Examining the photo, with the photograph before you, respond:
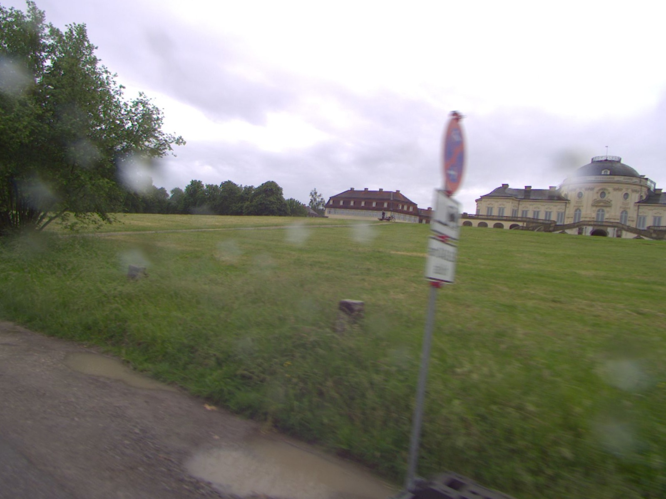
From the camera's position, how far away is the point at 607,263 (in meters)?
17.2

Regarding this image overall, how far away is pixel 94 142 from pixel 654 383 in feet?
42.9

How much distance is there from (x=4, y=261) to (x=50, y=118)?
13.3 ft

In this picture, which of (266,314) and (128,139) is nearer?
(266,314)

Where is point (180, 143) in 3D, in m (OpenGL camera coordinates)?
(-5.62, 3.73, -15.04)

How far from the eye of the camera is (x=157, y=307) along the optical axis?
6.53m

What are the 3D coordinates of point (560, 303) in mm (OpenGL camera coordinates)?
(4634, -1076, -8495)

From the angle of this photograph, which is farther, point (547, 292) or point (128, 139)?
point (128, 139)

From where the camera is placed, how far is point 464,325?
20.1 feet

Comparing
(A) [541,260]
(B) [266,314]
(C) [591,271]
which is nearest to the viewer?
(B) [266,314]

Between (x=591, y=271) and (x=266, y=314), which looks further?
(x=591, y=271)

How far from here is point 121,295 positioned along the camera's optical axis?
6719mm

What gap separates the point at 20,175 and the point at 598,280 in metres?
17.7

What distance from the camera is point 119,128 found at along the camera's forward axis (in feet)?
41.3

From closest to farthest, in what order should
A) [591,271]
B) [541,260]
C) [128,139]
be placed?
1. [128,139]
2. [591,271]
3. [541,260]

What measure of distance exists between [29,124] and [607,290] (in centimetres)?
1506

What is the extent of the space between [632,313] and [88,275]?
1040 centimetres

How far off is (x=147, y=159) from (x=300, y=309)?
10532 millimetres

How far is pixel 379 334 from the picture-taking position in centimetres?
540

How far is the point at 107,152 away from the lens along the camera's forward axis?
13921 mm

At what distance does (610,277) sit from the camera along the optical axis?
12782 mm

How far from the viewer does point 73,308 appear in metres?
6.72

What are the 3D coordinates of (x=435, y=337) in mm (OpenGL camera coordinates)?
(1327, -1104, -5341)
